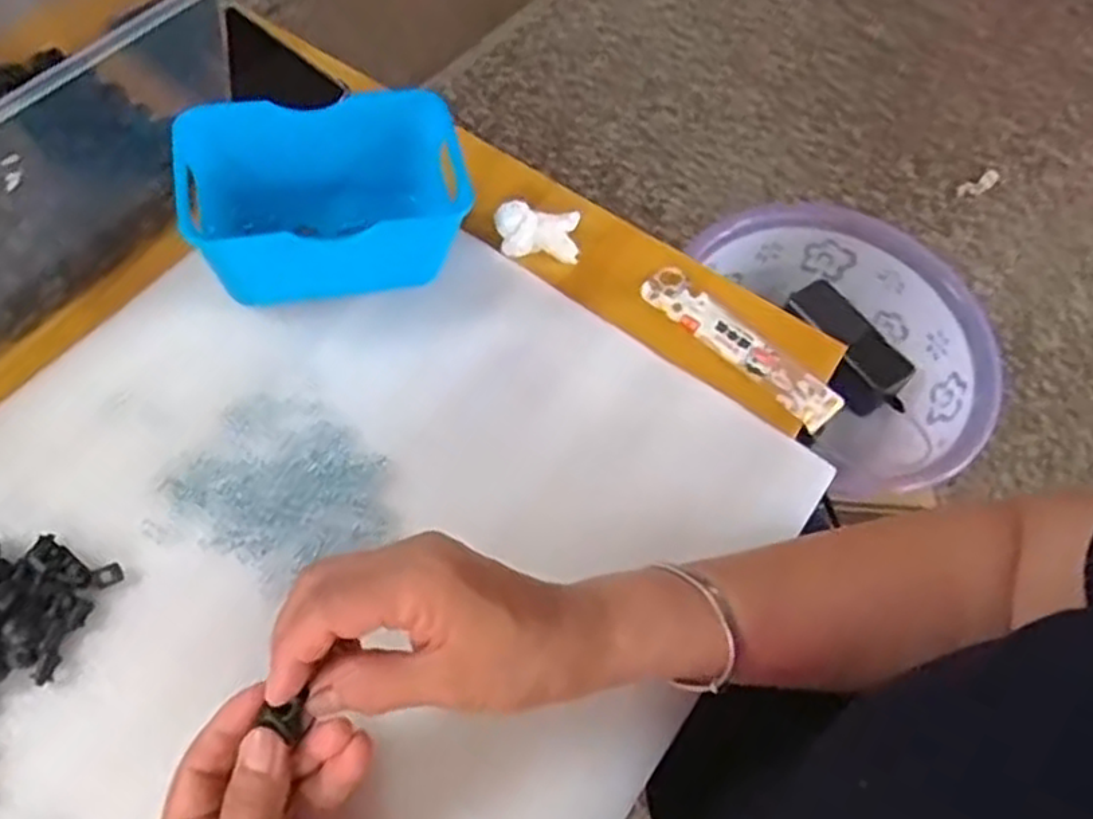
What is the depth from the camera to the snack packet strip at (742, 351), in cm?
51.8
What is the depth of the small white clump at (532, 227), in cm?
54.1
